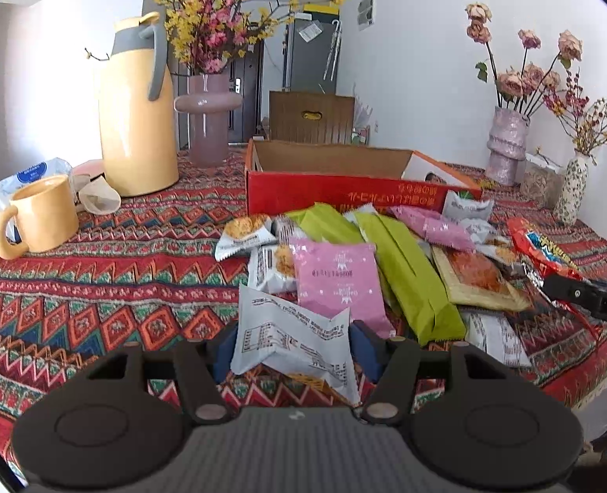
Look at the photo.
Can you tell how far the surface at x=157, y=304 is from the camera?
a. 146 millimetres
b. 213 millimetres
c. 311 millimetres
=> b. 213 millimetres
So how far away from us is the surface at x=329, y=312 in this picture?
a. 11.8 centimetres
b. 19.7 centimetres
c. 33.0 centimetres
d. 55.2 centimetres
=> b. 19.7 centimetres
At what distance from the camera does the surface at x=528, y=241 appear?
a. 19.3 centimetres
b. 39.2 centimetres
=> a. 19.3 centimetres
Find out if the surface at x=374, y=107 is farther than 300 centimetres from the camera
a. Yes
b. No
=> b. No
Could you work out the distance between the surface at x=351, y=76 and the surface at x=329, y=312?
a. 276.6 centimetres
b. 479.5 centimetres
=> a. 276.6 centimetres
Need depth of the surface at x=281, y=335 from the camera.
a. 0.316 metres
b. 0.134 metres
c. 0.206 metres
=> b. 0.134 metres
